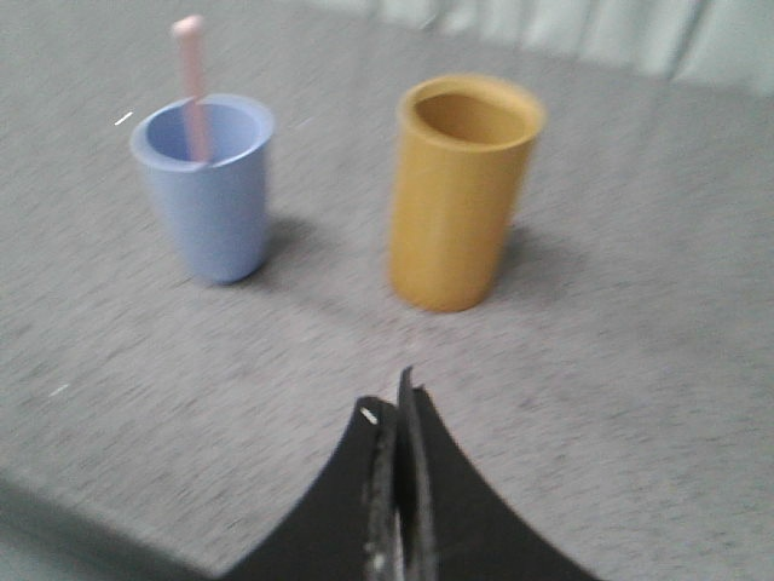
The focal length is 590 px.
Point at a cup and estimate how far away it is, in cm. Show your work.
Location: (211, 205)
Edges: (146, 184), (265, 192)
Apparent size = √((265 − 146)² + (192 − 184)²) = 119 px
Actual size ≈ 7.1 cm
Distance from the camera = focal length × actual size / apparent size = 590 × 7.1 / 119 = 35.2 cm
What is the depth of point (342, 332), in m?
0.40
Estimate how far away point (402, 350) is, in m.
0.39
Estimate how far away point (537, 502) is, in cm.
31.7
